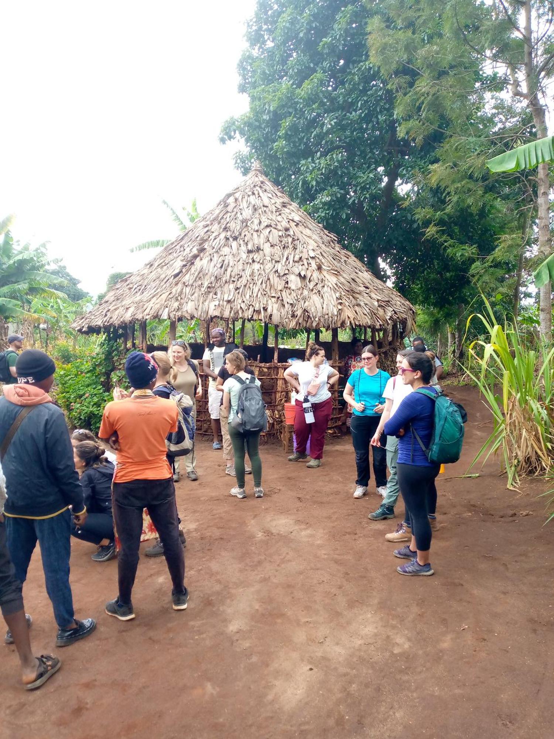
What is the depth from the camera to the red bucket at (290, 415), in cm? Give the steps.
Edges: (289, 402), (289, 425)
Physical size parallel to the image plane ≈ 34.6 cm
Apparent size = 425 - 402 = 23 px
Focal length ≈ 490 px
Distance = focal length * physical size / apparent size = 490 * 34.6 / 23 = 737.1 cm
